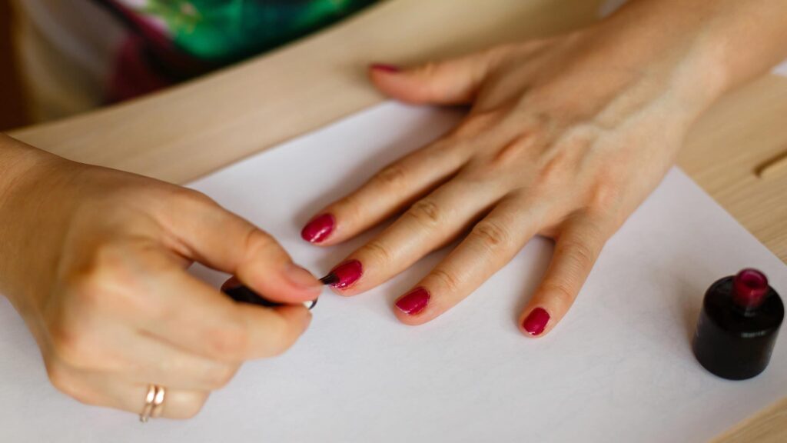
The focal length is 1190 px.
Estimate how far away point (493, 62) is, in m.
0.61
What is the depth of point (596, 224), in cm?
53.1
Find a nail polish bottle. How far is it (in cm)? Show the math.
Location: (738, 325)
Endpoints: (722, 377), (755, 270)
Apparent span = sqrt((755 - 722)^2 + (377 - 270)^2) = 112 px
True span ≈ 4.3 cm
Distance = focal length * true span / apparent span = 1190 * 4.3 / 112 = 45.7 cm
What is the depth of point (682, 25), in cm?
58.6
